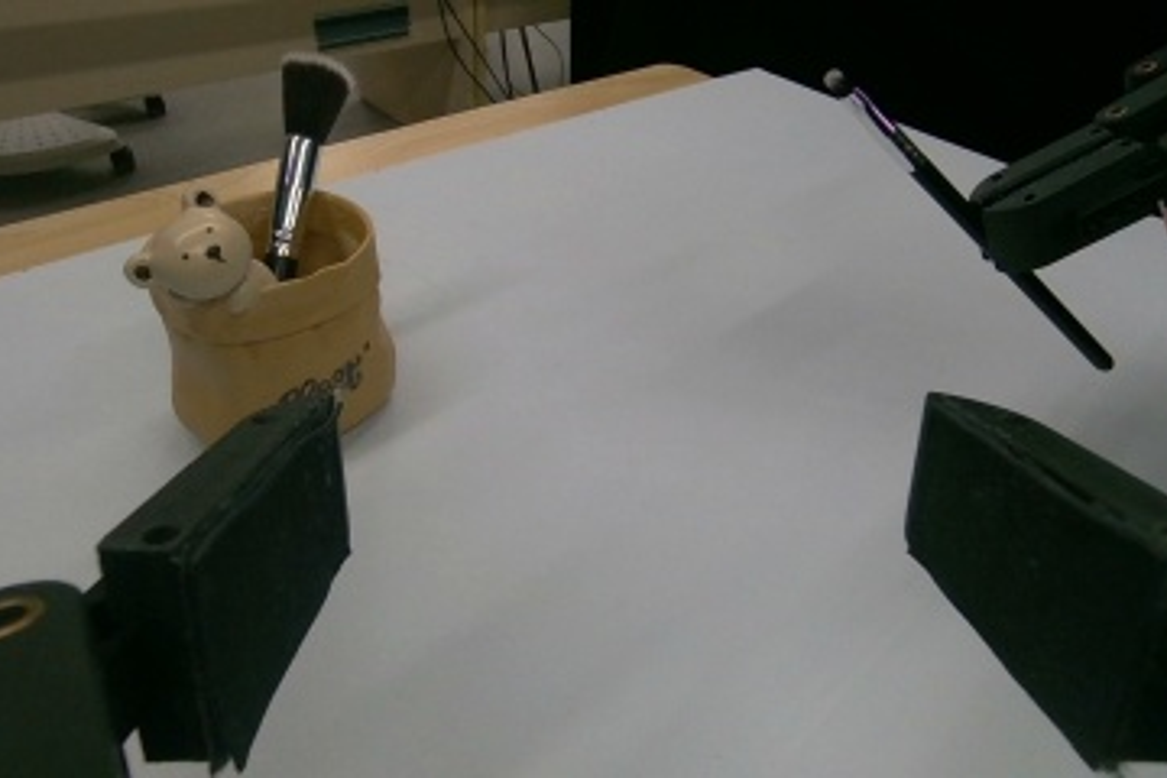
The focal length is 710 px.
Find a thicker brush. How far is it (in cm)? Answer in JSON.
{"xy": [319, 82], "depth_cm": 26.2}
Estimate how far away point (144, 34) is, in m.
1.220
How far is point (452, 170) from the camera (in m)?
0.464
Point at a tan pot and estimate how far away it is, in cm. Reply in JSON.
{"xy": [309, 341], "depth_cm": 24.5}
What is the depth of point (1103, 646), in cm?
6.1
